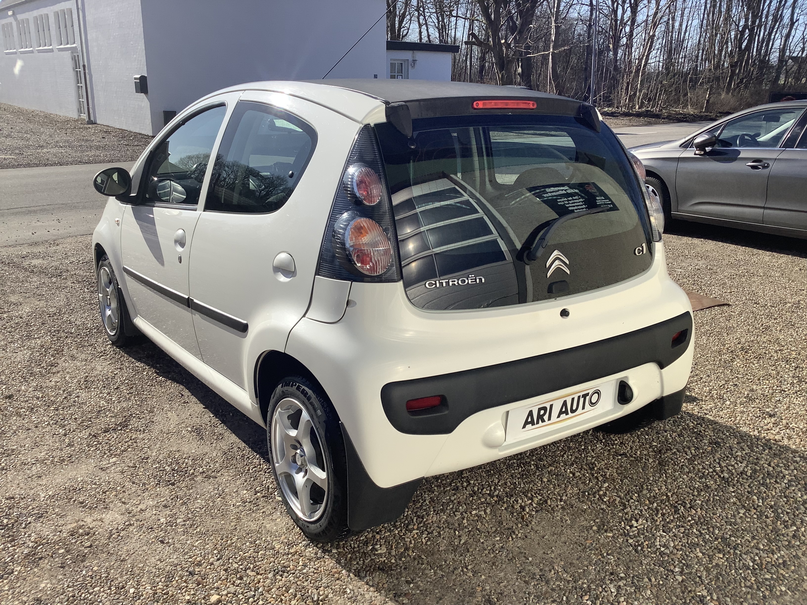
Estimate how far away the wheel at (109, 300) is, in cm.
413.1
